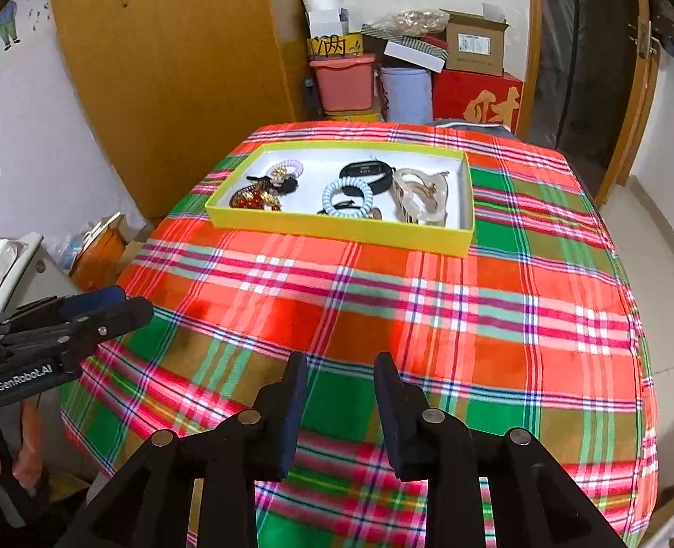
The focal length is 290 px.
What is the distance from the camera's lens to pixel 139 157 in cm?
86.3

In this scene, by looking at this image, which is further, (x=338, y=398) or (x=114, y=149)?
(x=114, y=149)

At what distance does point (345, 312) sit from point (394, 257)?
0.234 ft

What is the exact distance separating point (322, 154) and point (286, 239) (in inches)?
6.08

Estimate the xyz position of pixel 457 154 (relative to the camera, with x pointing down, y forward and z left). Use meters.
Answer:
(-0.149, 0.317, -0.147)

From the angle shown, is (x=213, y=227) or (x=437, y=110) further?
(x=437, y=110)

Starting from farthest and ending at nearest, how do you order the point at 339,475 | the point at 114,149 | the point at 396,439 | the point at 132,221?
1. the point at 132,221
2. the point at 114,149
3. the point at 339,475
4. the point at 396,439

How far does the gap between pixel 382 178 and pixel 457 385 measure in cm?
22.7

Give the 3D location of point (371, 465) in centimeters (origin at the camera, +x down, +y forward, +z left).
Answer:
(12.0, 15.5, -2.2)

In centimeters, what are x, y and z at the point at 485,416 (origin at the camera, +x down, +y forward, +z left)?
(9.6, 16.2, -10.1)

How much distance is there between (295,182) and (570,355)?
0.337 m

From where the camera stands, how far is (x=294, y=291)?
0.250 m

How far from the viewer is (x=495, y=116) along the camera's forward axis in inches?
38.43

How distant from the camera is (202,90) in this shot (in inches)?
26.71

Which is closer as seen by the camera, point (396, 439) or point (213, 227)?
point (396, 439)

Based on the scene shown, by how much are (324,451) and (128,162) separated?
1.230 metres

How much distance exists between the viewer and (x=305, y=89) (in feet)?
2.679

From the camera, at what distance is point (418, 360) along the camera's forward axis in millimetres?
196

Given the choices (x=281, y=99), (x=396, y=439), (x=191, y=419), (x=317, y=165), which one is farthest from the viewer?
(x=281, y=99)

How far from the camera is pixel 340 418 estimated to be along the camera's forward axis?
0.177m

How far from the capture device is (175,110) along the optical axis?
724 mm

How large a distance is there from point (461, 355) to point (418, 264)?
0.092 metres

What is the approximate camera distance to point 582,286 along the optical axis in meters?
0.209
